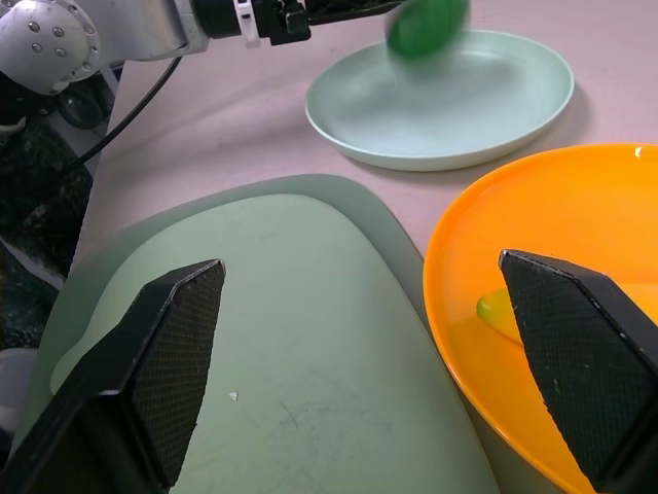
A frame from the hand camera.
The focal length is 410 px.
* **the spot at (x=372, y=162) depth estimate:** 26.8 cm.
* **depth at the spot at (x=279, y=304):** 21.0 cm.
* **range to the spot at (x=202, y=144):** 34.5 cm.
